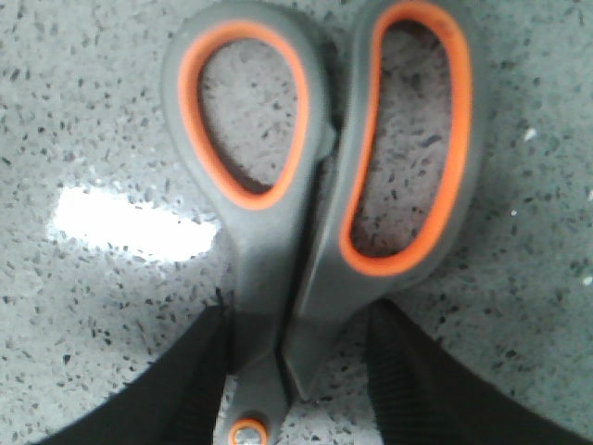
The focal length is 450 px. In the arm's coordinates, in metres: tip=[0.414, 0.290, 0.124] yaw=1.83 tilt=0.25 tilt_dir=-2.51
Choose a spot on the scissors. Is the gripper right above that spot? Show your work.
Scissors: pixel (270, 251)
Spot straight below the gripper: (302, 336)
Gap right in the image ≈ -0.007 m
Gap up in the image ≈ 0.024 m
Image right, in the arm's axes = (cos(yaw), sin(yaw)) = (cos(1.83), sin(1.83)) = (-0.256, 0.967)
Image up, in the arm's axes = (-sin(yaw), cos(yaw)) = (-0.967, -0.256)
Move = gap right × image right + gap up × image up = -0.007 × (-0.256, 0.967) + 0.024 × (-0.967, -0.256) = (-0.021, -0.013) m
New position = tip + move = (0.414, 0.290) + (-0.021, -0.013) = (0.393, 0.277) m
Length of the move = √((-0.021)² + (-0.013)²) = 0.025 m
Lined up (within 0.02 m)? 0.025 ≥ 0.02, so no
